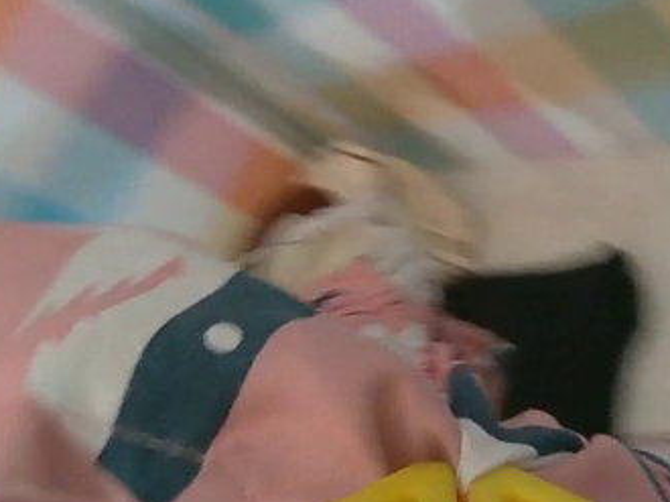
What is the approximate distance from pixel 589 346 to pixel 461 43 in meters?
0.263

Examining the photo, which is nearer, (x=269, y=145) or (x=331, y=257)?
(x=331, y=257)

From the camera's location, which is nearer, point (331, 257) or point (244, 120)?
point (331, 257)

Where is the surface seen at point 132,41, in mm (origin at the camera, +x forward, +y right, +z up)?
(852, -207, 218)

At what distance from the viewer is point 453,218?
0.776 m

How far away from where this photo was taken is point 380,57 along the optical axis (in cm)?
72.4

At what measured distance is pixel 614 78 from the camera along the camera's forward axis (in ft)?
1.920

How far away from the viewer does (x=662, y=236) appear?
23.27 inches

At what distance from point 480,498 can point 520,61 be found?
23.15 inches

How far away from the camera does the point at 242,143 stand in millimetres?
931

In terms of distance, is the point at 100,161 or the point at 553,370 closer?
the point at 553,370

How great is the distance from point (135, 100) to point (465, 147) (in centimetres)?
35.0

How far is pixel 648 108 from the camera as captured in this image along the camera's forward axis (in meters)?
0.602

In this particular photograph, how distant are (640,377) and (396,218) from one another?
0.885 ft

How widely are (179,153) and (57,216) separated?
0.142 m

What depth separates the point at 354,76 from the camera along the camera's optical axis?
783 mm

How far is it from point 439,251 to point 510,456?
66.9 cm

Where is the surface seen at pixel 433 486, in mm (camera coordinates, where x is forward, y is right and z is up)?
(83, 10, -24)

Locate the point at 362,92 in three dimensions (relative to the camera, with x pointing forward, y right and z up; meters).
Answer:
(0.810, 0.029, 0.162)

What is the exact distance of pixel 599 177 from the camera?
677mm

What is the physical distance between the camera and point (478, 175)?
2.706ft
